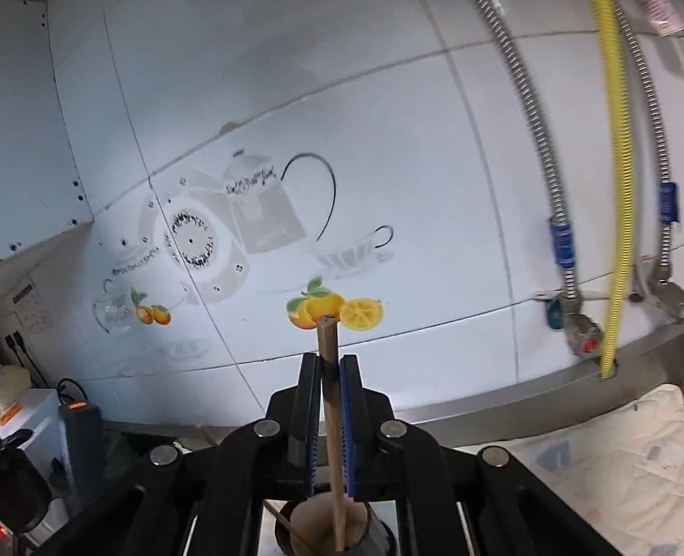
**distance camera the spot at pixel 471,32**
Relative to the camera, the spot at pixel 471,32 sits at a depth of 215 mm.

**distance camera the spot at pixel 568,501**
Relative to the camera, the spot at pixel 568,501 sits at a depth of 248 mm.

**distance camera the spot at pixel 51,346**
Relative to the camera, the spot at pixel 51,346 sits at a depth of 487 mm.

**distance camera the spot at pixel 149,433**
Relative to the camera, the spot at pixel 149,433 sits at a depth of 469 mm.

**distance camera the spot at pixel 429,218**
Relative to the camera, the spot at pixel 429,218 sits at a depth of 289 mm.

**distance camera the spot at pixel 81,376**
Relative to the camera, the spot at pixel 81,376 sits at a depth of 498 mm.

**Depth estimate for the spot at pixel 101,122, please.**
From the lens, the spot at pixel 101,122 is about 293 mm away.

